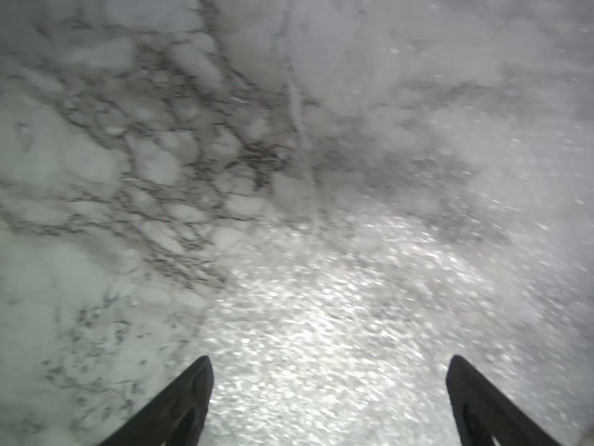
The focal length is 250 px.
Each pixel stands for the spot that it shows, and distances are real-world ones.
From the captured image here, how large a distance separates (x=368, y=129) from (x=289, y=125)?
0.174 ft

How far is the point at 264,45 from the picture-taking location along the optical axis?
0.164 m

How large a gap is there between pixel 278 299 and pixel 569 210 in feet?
0.731

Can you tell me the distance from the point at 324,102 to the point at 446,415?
0.234 m

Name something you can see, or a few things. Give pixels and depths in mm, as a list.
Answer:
- bubble wrap [345, 270]: 173 mm

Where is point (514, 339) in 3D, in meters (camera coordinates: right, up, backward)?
(0.167, -0.083, -0.172)

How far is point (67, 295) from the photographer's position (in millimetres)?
177

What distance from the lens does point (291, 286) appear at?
174 millimetres

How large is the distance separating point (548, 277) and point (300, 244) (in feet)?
0.620

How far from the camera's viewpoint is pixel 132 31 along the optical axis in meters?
0.166

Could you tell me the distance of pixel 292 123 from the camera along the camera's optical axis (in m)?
0.167

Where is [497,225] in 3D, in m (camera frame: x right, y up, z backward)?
(0.147, -0.002, -0.167)

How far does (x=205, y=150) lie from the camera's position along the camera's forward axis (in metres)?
0.169

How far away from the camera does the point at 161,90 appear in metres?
0.168

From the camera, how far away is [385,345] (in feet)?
0.576
